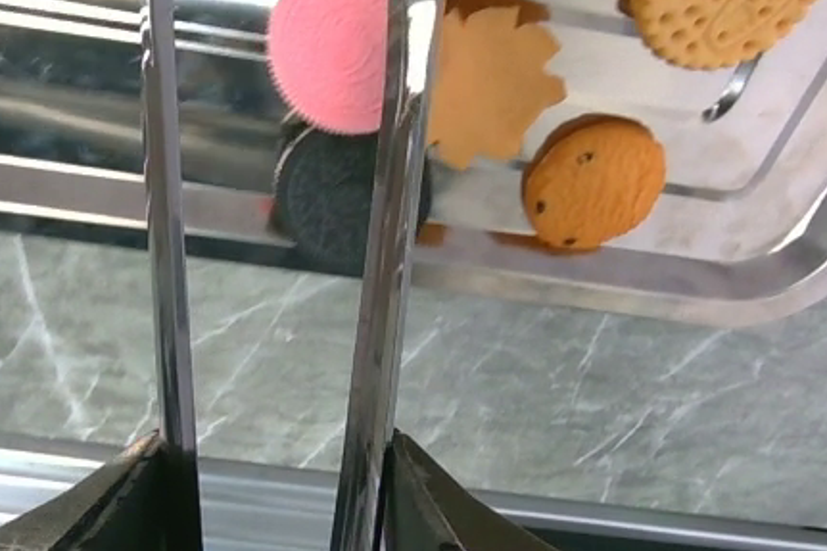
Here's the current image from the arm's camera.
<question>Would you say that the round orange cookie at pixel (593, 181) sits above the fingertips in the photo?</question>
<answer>Yes.</answer>
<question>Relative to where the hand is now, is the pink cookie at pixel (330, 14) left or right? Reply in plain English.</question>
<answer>Right, as far as I can tell.</answer>
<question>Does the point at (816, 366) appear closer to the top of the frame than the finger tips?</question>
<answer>Yes.</answer>
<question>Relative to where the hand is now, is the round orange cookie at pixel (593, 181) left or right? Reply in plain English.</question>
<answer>Right, as far as I can tell.</answer>
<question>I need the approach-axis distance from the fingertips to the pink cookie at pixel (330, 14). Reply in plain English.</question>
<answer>Approx. 10.6 centimeters.</answer>
